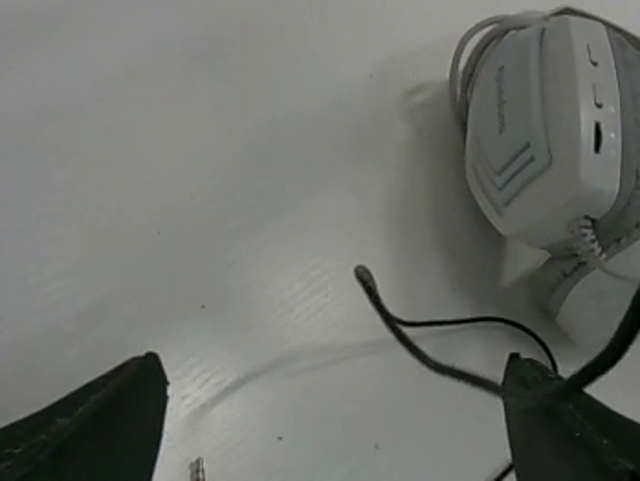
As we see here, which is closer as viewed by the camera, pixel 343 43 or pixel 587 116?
pixel 587 116

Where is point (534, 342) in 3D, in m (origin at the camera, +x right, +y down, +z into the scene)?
(0.111, 0.052, 0.361)

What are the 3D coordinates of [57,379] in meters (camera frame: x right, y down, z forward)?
(-0.095, 0.051, 0.265)

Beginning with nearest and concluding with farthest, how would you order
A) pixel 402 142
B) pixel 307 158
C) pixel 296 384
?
pixel 296 384, pixel 307 158, pixel 402 142

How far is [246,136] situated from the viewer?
34.3cm

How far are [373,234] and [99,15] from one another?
0.160 m

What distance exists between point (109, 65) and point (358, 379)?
0.583 feet

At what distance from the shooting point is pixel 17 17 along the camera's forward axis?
32.2 centimetres

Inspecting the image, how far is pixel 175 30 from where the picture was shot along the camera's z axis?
1.155 feet

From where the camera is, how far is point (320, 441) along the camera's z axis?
29.4 centimetres

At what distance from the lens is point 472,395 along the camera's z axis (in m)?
0.333

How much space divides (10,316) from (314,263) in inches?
5.03

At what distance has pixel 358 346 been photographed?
0.320 m

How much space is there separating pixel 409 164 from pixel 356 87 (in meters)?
0.050

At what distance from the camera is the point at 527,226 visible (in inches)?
12.30

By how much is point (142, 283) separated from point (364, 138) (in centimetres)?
14.1

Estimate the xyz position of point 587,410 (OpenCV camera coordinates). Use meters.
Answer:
(0.041, 0.026, 0.106)

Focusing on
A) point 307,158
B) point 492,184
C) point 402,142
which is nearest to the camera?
point 492,184

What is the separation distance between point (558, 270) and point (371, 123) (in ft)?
0.403

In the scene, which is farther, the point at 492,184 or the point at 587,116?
the point at 492,184

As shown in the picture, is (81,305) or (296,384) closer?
(81,305)

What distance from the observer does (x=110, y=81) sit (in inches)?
12.84

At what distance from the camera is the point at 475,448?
0.322 metres
